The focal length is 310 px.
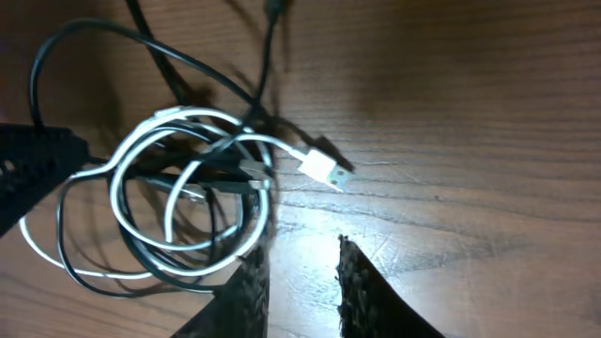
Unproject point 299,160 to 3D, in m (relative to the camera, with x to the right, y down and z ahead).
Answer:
(0.001, -0.004, 0.166)

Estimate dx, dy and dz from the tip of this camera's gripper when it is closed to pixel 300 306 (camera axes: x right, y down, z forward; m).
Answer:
(0.002, 0.051, 0.093)

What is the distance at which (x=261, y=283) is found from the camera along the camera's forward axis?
0.076 metres

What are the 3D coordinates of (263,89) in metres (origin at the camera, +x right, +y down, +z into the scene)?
(-0.018, -0.041, 0.161)

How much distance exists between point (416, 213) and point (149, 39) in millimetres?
171

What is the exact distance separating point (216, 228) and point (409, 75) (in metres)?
0.139

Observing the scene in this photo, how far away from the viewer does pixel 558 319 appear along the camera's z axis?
152 millimetres

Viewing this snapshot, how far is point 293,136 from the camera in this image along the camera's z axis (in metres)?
0.164

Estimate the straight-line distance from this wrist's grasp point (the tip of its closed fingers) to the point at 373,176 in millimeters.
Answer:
81

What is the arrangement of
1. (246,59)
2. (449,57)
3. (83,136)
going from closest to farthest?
1. (449,57)
2. (246,59)
3. (83,136)

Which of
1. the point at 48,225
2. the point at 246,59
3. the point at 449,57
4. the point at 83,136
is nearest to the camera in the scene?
the point at 449,57

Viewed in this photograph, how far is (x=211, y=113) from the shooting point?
6.20 inches

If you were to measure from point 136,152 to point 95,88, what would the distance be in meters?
0.060

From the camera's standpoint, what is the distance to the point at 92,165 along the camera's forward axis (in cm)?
19.2

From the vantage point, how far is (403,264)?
165 mm

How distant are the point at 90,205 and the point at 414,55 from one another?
0.738 feet

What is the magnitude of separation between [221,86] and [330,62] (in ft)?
0.200

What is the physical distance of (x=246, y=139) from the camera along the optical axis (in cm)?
16.9

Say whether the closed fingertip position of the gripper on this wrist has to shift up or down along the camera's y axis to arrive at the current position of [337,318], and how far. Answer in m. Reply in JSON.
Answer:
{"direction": "down", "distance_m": 0.057}

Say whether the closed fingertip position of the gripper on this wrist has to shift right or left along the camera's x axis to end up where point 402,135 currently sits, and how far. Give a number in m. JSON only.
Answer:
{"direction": "right", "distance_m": 0.052}

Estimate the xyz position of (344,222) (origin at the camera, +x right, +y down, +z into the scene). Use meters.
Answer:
(0.026, 0.030, 0.168)

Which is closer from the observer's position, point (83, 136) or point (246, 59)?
point (246, 59)

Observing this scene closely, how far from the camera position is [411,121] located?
0.484ft

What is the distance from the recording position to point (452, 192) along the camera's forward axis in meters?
0.150

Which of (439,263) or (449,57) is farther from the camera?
(439,263)

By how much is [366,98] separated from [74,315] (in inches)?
11.02

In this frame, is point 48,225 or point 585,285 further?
point 48,225
